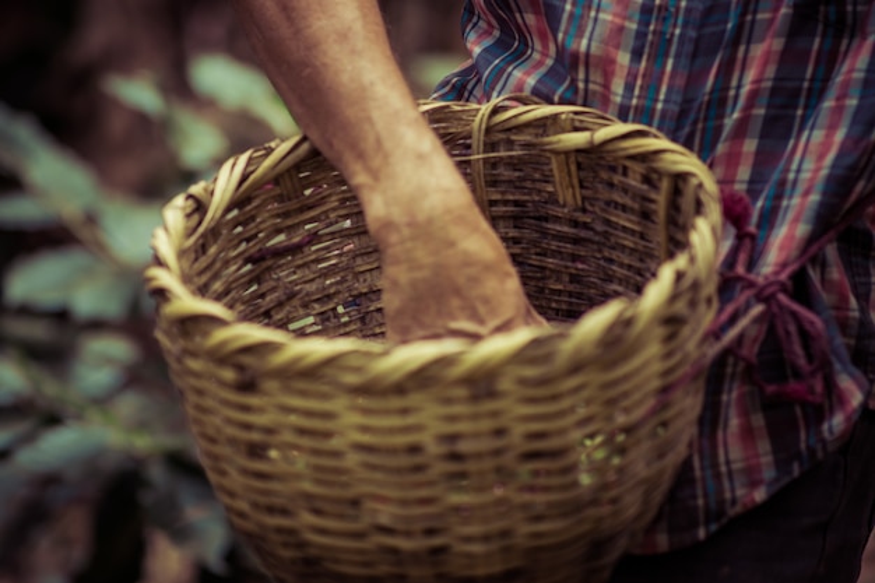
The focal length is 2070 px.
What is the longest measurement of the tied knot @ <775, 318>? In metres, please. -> 0.12 m.
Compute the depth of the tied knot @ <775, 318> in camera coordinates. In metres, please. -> 1.09 m.
